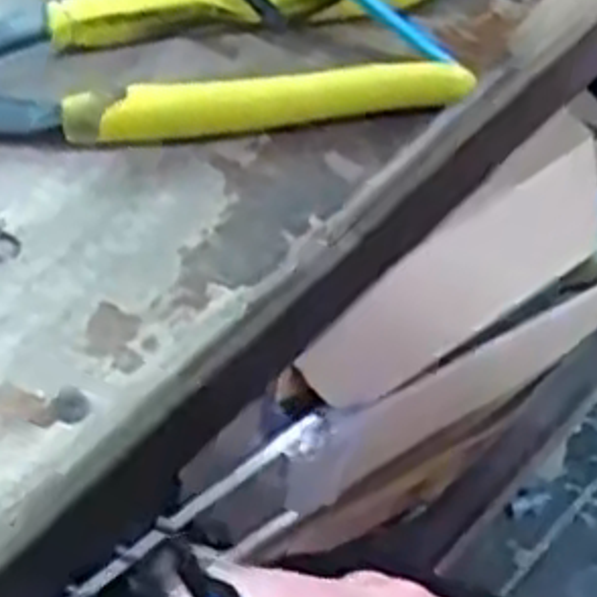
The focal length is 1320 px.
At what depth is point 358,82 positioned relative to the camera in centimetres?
34.5

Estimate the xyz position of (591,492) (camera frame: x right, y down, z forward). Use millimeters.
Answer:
(264, 174, 1187)

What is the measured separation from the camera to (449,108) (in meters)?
0.348

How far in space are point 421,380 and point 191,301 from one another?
65.4 cm

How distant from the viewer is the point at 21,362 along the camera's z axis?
303 mm

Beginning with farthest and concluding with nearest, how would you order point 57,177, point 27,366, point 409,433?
point 409,433 → point 57,177 → point 27,366

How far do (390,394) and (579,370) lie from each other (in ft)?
0.547

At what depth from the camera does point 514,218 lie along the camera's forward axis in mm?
960

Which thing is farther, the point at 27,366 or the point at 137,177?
the point at 137,177

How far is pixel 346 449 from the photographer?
0.942 m

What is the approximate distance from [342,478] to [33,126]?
64.1cm

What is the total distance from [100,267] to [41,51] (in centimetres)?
6.7

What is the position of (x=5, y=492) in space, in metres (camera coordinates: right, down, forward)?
(-0.064, 0.042, 0.283)

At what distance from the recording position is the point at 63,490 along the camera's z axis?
11.35 inches

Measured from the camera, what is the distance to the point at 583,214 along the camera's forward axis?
97.1cm

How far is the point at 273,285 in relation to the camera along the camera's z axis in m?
0.324

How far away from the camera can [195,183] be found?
0.340 m

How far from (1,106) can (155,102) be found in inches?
1.63

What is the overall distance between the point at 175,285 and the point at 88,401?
0.039m

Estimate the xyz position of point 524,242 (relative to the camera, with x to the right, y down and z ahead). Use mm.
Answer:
(164, -40, 976)

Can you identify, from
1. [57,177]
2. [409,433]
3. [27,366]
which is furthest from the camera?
[409,433]

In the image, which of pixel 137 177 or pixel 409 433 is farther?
pixel 409 433
